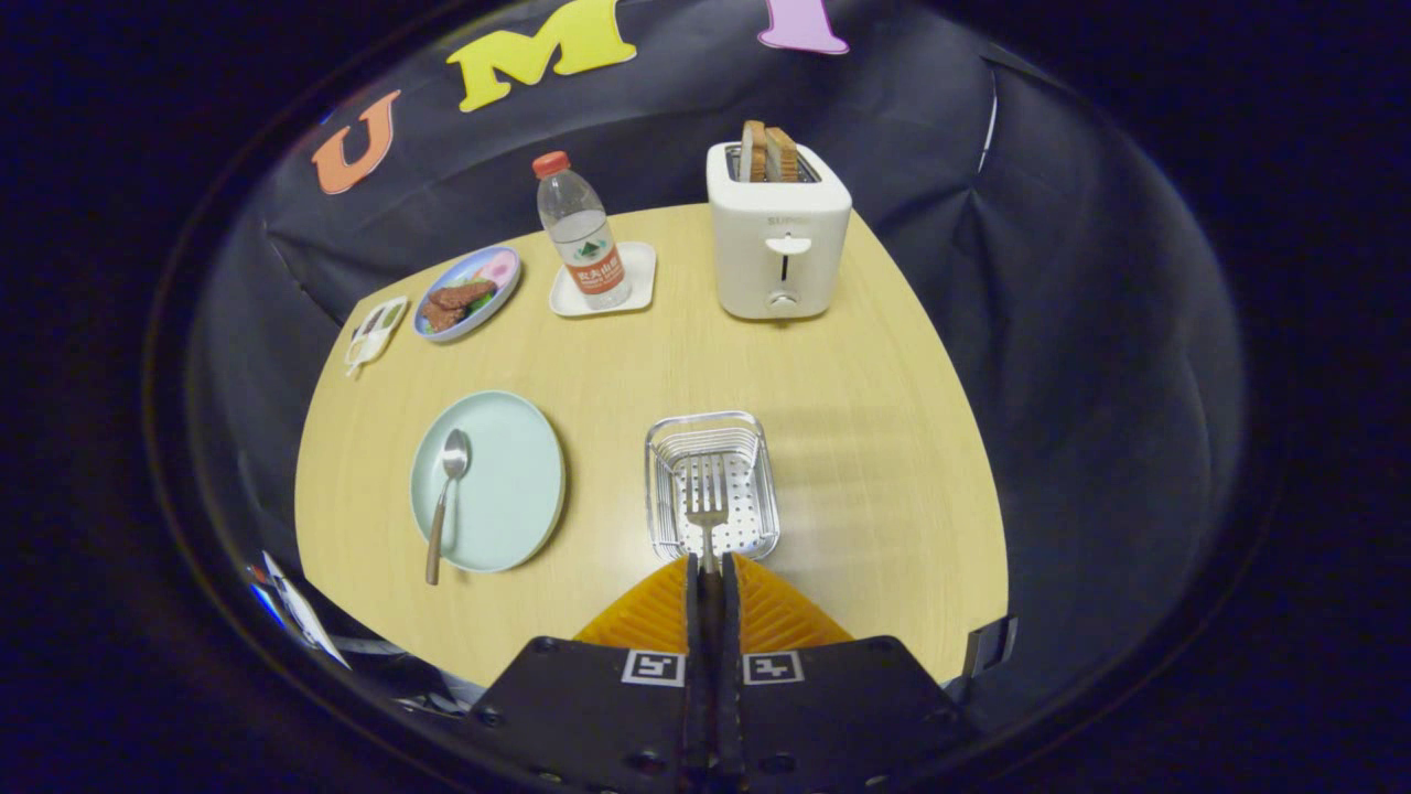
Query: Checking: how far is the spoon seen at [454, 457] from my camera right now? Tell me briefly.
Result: Depth: 31 cm.
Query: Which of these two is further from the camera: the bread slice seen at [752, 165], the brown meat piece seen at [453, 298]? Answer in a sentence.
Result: The brown meat piece is further away.
